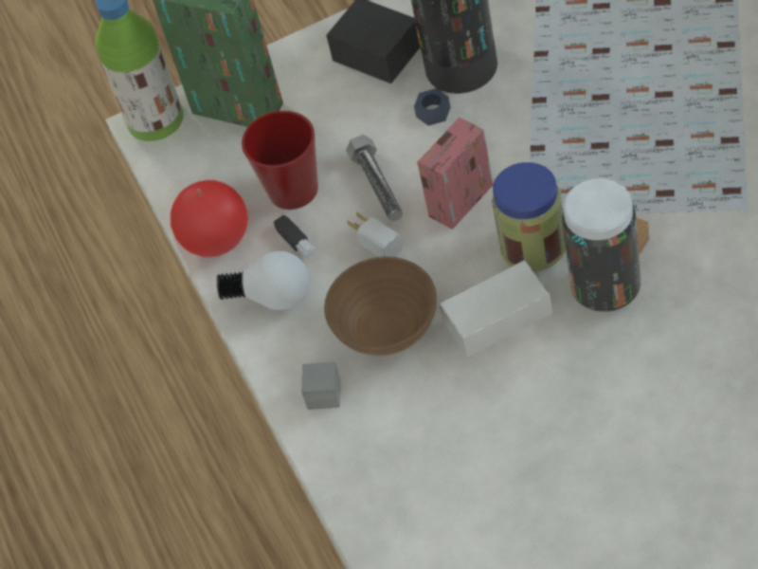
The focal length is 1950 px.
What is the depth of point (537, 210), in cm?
178.1
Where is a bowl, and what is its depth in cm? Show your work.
Pixel: (381, 305)
Opposite edges: (324, 305), (436, 305)
Span in the image = 436 - 324 = 112 px
Real span ~ 10.5 cm
Depth = focal length * real span / span in the image = 1950 * 10.5 / 112 = 182.8 cm
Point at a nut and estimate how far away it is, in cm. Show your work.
Pixel: (429, 100)
Opposite edges: (415, 111), (449, 102)
Span in the image = sqrt((449 - 415)**2 + (111 - 102)**2) = 35 px
Real span ~ 3.5 cm
Depth = focal length * real span / span in the image = 1950 * 3.5 / 35 = 195.0 cm
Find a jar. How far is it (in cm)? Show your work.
Pixel: (529, 215)
Opposite edges: (521, 162), (536, 270)
Span in the image = sqrt((536 - 521)**2 + (270 - 162)**2) = 109 px
Real span ~ 10.6 cm
Depth = focal length * real span / span in the image = 1950 * 10.6 / 109 = 189.6 cm
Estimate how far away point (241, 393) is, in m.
2.74
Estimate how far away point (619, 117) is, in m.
1.95
